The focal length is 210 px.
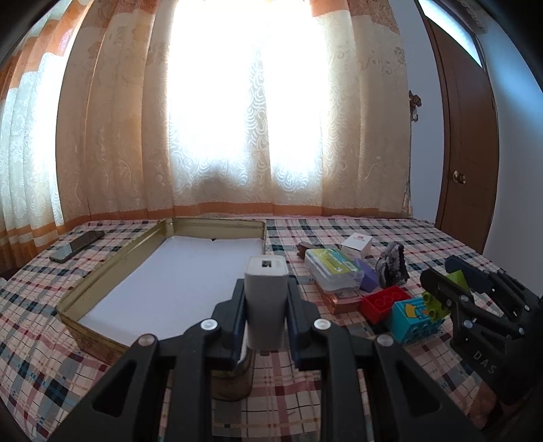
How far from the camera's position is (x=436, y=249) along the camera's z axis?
38.2 centimetres

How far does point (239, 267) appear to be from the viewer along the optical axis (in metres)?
0.302

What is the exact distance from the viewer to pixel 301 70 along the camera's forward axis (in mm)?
422

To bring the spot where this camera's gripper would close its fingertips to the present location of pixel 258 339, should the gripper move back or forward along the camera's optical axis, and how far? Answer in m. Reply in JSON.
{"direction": "back", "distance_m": 0.027}

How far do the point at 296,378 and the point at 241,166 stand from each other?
0.481 meters

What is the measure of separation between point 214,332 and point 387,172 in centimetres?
67.1

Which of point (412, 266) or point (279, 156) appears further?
point (279, 156)

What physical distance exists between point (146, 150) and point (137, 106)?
0.133m

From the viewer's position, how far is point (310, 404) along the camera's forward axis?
4.58 inches

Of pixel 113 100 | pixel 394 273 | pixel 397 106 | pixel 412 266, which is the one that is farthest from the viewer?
pixel 397 106

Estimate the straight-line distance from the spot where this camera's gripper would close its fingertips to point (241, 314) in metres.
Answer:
0.044

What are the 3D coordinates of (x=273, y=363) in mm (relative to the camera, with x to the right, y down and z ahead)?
(7, 116, 159)

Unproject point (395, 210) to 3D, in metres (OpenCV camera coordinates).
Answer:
(0.456, -0.077, 0.624)

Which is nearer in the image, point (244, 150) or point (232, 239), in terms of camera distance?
point (232, 239)

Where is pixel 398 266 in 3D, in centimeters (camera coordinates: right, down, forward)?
(18.7, 4.8, 24.7)

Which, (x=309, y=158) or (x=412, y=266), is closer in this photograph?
(x=412, y=266)

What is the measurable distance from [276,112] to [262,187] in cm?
20.5

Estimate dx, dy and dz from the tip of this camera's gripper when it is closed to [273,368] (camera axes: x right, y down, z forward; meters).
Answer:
(0.007, 0.083, 0.023)

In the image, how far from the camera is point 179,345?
0.064 meters

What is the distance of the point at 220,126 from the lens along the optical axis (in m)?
0.468

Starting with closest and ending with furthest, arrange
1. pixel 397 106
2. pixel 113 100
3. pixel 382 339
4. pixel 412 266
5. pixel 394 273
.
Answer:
1. pixel 382 339
2. pixel 394 273
3. pixel 412 266
4. pixel 113 100
5. pixel 397 106

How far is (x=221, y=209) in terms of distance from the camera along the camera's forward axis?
22.31 inches

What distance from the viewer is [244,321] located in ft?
0.307

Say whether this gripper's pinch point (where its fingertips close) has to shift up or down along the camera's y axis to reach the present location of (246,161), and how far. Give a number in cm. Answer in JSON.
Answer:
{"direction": "up", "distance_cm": 21.6}

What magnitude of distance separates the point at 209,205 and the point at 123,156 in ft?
0.968

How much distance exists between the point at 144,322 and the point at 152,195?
16.46 inches

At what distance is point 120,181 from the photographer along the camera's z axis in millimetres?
473
